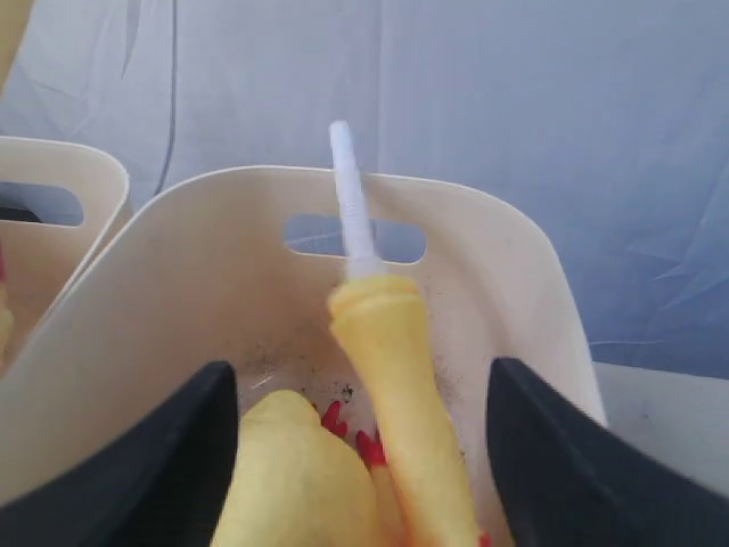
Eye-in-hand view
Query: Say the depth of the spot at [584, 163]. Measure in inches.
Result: 16.4 in
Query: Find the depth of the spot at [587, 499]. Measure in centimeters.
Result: 7.3 cm
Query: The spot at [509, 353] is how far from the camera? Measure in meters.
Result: 0.247 m
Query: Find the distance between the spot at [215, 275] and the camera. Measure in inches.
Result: 11.2 in
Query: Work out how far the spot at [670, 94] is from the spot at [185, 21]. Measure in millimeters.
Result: 342 mm
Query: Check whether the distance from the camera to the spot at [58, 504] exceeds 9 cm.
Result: no
